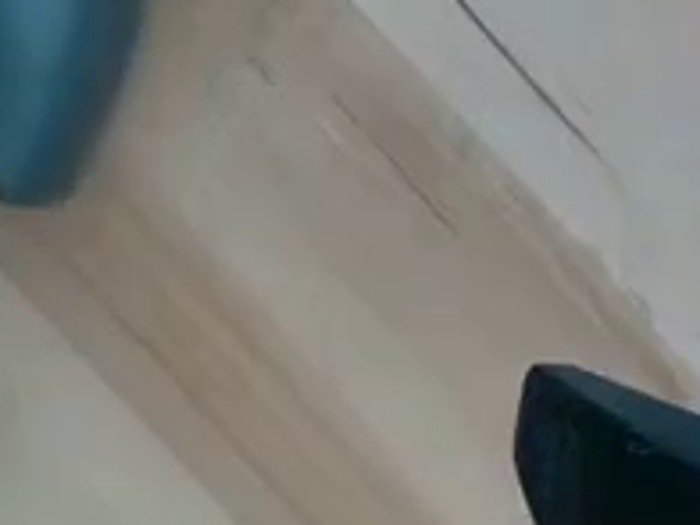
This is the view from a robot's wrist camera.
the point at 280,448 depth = 20.0 centimeters
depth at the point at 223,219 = 19.6 centimeters
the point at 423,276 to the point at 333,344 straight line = 1.8 centimeters
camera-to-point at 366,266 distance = 19.5 centimeters
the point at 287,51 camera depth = 19.1 centimeters
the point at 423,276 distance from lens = 19.4 centimeters
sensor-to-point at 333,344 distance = 19.7 centimeters
